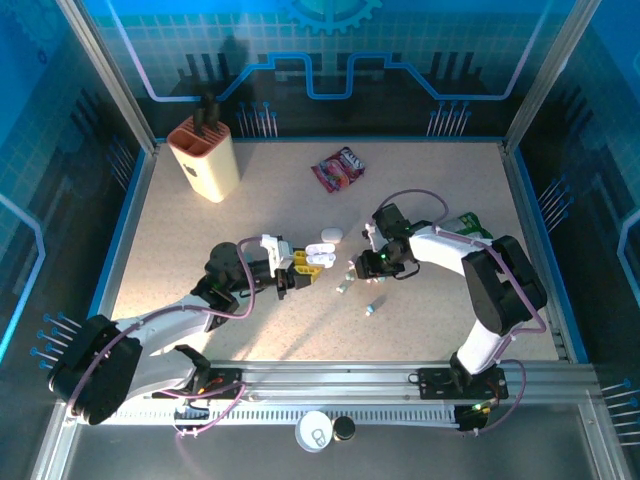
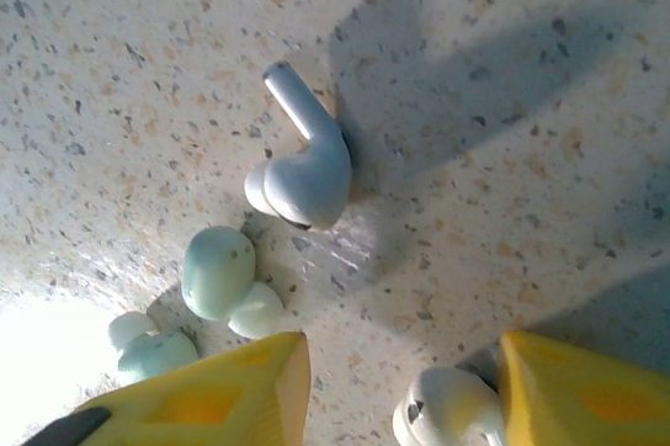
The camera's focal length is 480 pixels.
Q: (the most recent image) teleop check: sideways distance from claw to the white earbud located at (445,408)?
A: Right by 0.8 cm
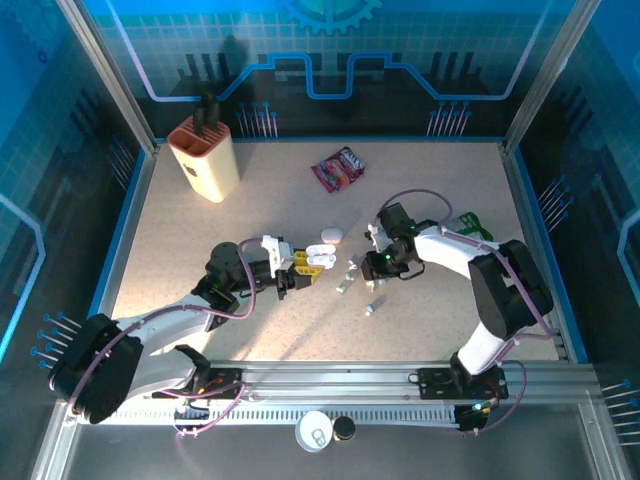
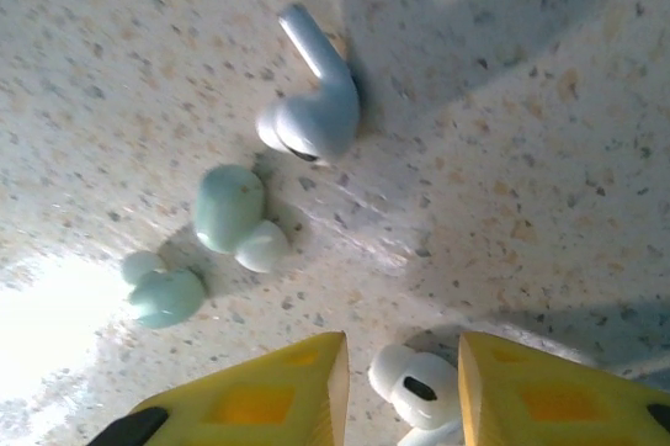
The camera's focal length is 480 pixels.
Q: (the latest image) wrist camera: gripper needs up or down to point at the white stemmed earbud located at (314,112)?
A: Up
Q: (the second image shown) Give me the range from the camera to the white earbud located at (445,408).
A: Approximately 9.0 cm
